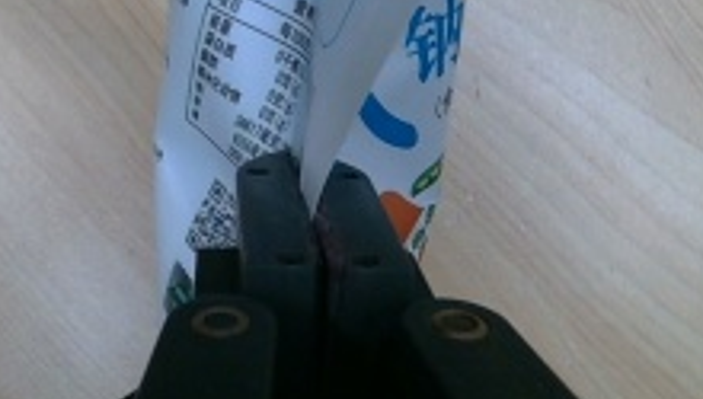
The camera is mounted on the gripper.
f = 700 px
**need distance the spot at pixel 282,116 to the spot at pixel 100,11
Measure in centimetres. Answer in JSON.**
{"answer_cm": 12.9}

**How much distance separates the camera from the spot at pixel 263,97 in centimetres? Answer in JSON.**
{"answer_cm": 11.9}

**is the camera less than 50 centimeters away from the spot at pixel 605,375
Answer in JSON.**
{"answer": true}

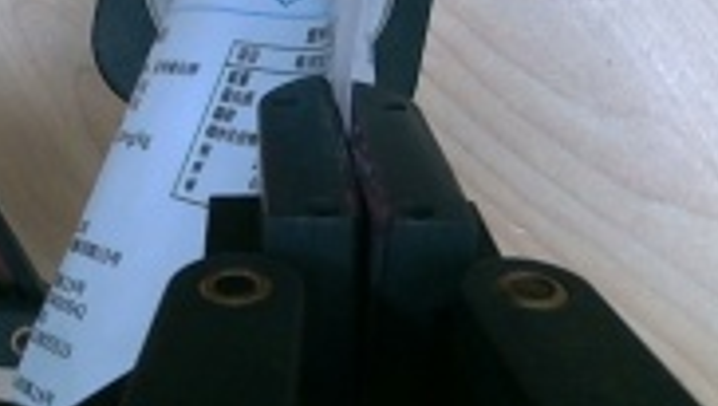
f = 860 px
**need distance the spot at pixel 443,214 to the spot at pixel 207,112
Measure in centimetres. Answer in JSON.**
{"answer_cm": 5.5}

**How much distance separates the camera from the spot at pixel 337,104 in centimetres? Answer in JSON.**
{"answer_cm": 11.2}

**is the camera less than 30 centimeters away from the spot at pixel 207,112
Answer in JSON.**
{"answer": true}

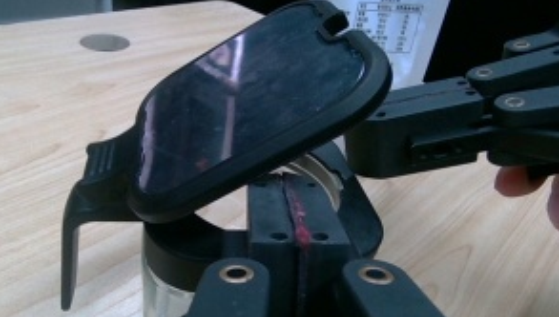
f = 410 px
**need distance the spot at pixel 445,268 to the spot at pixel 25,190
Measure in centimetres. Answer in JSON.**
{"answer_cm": 24.5}

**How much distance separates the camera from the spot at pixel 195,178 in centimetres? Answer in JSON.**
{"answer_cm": 10.3}

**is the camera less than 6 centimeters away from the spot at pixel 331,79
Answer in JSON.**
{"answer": false}

